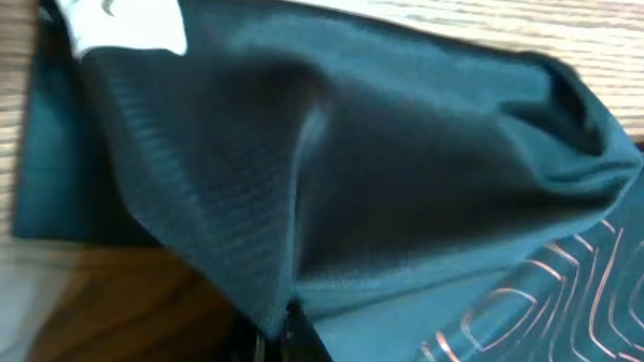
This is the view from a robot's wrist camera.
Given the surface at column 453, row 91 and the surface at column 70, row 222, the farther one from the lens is the surface at column 453, row 91.
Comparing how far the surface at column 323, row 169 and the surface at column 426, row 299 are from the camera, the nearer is the surface at column 323, row 169.
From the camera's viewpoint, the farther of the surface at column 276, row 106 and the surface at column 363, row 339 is the surface at column 363, row 339.
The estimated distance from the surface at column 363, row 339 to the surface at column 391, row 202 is 5 centimetres.
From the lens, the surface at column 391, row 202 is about 16 centimetres away.
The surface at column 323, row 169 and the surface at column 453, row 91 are 5 centimetres apart.
